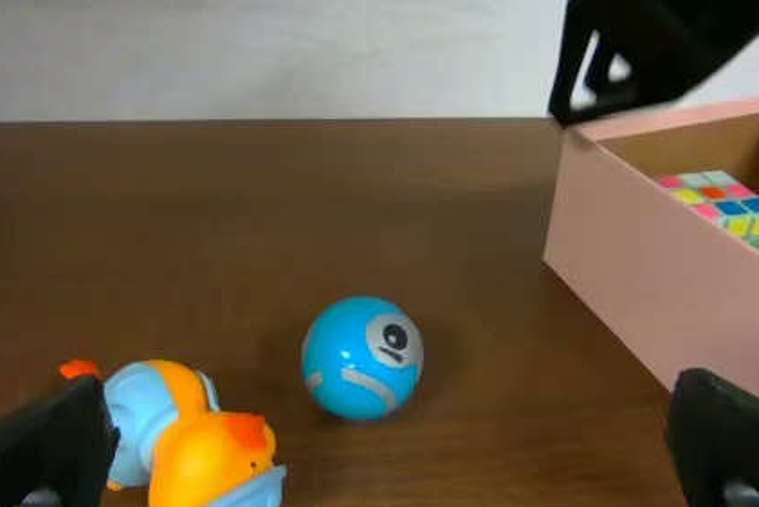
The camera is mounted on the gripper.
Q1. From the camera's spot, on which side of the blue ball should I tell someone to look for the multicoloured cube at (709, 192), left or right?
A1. Right

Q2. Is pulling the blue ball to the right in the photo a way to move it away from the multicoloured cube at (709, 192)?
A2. No

